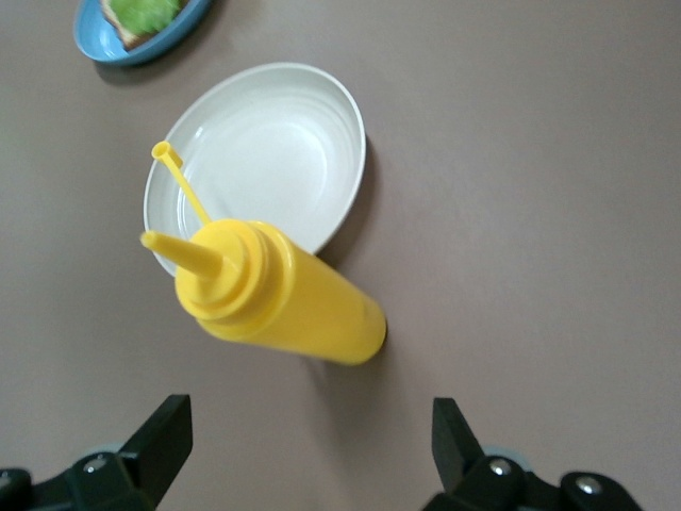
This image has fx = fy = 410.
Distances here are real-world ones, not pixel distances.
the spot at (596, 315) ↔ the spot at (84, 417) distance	0.385 metres
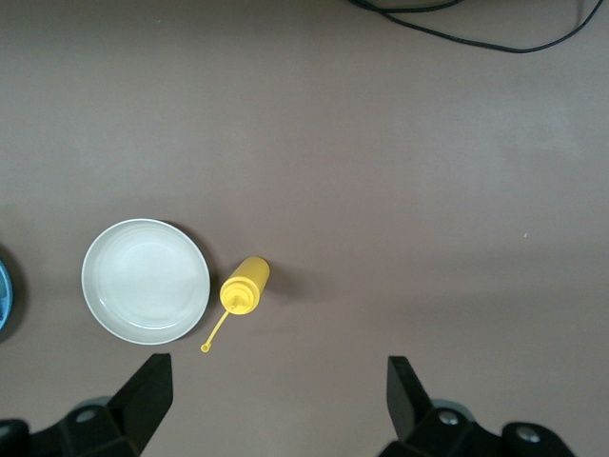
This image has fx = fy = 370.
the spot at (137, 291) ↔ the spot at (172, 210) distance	0.142 metres
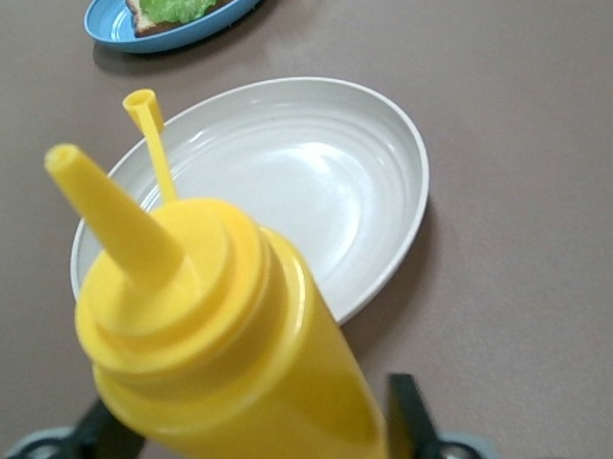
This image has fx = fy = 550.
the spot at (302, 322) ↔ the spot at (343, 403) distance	0.036 metres
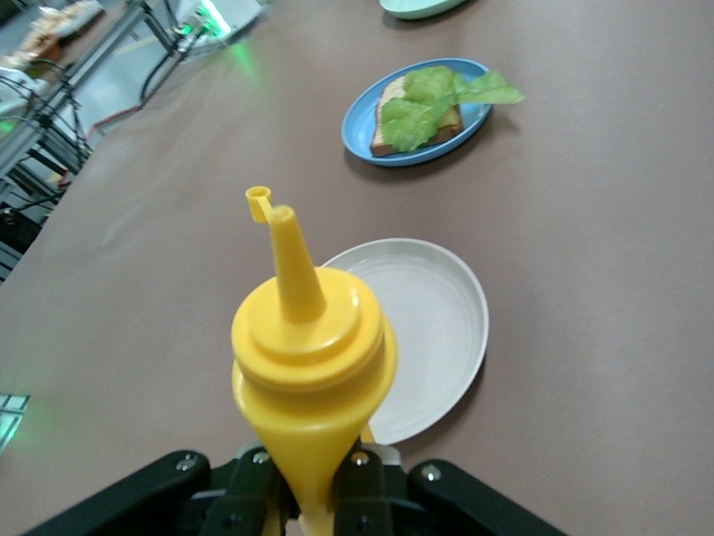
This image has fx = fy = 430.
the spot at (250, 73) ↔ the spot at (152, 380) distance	0.649 metres
